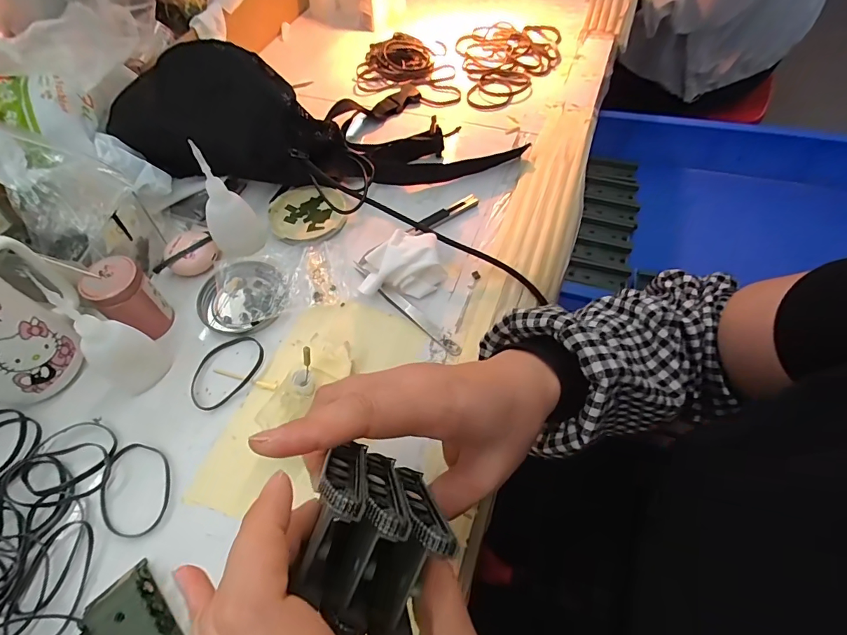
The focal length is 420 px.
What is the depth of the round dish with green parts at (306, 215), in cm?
43.5
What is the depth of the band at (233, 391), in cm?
35.1
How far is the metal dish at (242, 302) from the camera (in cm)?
38.5
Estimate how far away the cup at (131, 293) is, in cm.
35.6
